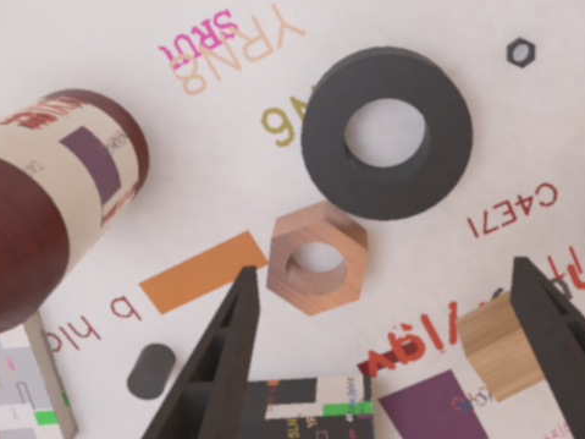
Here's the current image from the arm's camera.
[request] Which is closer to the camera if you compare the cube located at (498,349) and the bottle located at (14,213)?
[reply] bottle
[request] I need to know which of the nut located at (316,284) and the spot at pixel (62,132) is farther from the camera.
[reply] nut located at (316,284)
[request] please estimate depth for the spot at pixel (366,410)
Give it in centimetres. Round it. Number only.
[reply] 27
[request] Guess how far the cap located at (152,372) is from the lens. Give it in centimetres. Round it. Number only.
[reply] 27
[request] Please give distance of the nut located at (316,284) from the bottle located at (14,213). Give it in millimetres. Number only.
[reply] 128
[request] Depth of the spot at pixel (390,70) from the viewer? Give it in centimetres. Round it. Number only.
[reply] 21
